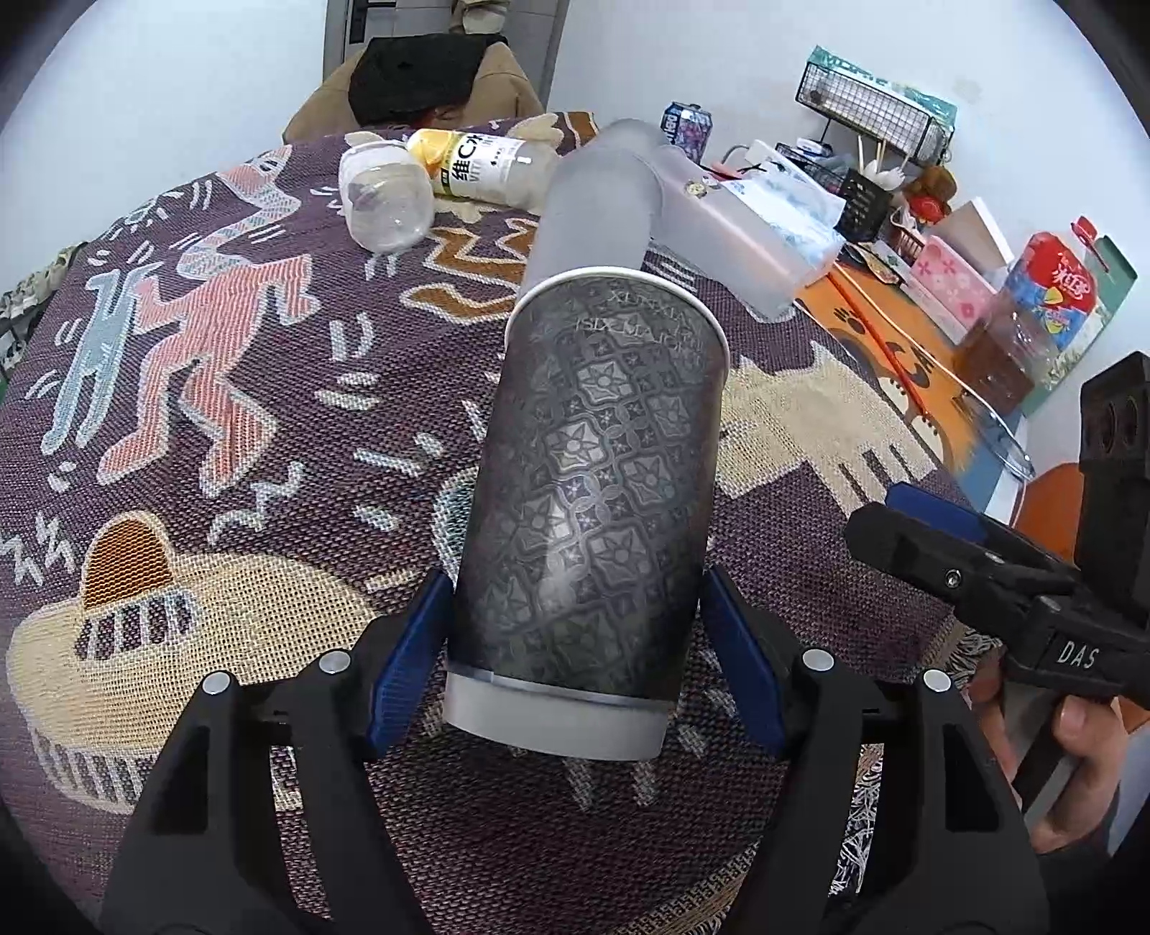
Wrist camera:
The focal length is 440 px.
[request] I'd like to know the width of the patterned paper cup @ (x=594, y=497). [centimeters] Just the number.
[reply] 6.2
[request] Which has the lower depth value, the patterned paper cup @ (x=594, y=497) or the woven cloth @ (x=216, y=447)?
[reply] patterned paper cup
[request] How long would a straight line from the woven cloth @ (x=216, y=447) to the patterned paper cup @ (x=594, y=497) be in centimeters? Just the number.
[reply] 18.0
